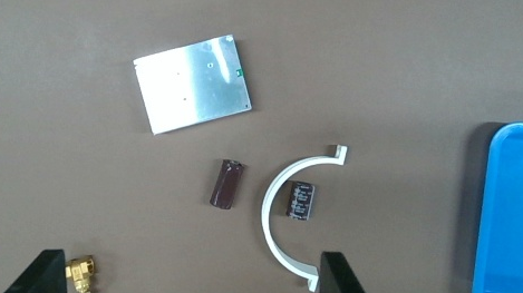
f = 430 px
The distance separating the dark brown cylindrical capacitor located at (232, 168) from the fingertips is 0.407 m.
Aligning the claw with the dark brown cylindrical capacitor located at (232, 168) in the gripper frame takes 0.026 m to the right and 0.049 m down.
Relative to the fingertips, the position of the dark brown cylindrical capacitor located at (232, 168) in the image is higher.
